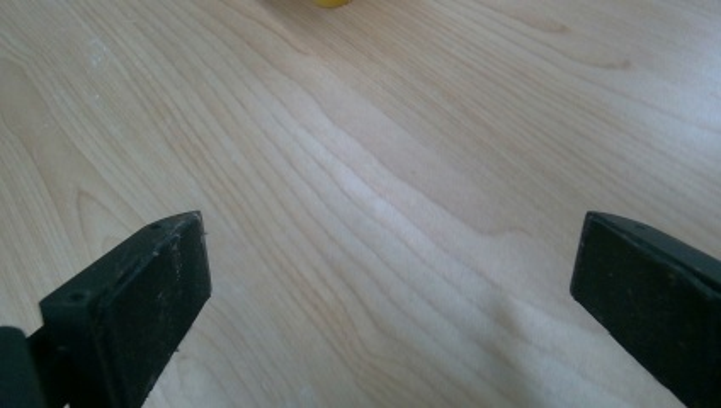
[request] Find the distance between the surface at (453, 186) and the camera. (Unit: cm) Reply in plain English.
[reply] From the lens, the surface at (453, 186) is about 15.4 centimeters away.
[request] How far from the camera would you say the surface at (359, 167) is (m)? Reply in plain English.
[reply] The surface at (359, 167) is at a depth of 0.163 meters.
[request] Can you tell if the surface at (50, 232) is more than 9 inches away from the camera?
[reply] Nope.
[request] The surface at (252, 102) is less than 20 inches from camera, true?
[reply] Yep.
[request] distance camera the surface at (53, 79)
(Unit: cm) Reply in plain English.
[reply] The surface at (53, 79) sits 21.0 centimeters from the camera.
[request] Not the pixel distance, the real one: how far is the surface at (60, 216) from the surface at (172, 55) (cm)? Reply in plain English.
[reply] The actual distance between the surface at (60, 216) and the surface at (172, 55) is close to 10.2 centimeters.
